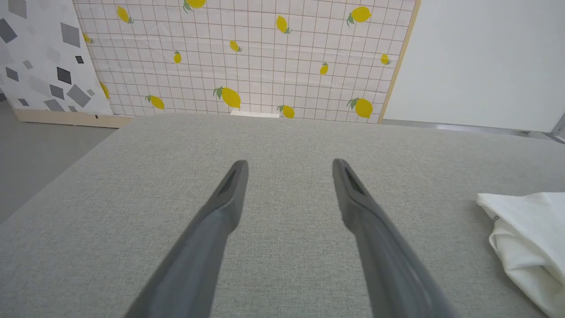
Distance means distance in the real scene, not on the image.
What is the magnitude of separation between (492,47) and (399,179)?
3.796ft

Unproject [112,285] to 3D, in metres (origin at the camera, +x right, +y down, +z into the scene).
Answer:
(-0.147, 0.117, 0.180)

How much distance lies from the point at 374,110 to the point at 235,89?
2.042 ft

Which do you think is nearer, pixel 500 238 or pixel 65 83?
pixel 500 238

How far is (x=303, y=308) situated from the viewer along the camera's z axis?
173 mm

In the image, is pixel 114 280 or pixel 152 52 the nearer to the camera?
pixel 114 280

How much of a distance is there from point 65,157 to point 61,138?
199 millimetres

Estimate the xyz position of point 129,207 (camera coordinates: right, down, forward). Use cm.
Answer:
(-17.8, 6.6, 24.7)

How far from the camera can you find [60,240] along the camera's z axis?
211 mm

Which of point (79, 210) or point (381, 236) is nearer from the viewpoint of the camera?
point (381, 236)

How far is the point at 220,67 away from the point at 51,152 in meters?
0.86

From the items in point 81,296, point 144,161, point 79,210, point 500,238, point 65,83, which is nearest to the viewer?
point 81,296

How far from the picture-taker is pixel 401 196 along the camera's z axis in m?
0.27

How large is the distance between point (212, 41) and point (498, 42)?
126.4cm

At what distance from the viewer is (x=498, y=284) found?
0.19 meters

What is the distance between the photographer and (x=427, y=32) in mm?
923

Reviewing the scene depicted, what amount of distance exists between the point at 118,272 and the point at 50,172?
3.269ft

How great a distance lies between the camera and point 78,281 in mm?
180

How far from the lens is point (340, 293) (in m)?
0.18

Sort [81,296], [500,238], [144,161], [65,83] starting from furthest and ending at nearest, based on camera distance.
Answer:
[65,83] > [144,161] > [500,238] > [81,296]

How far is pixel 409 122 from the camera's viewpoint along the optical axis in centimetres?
115.5

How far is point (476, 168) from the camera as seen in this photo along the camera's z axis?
1.094 feet

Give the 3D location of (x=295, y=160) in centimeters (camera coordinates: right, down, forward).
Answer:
(2.0, 1.4, 32.6)
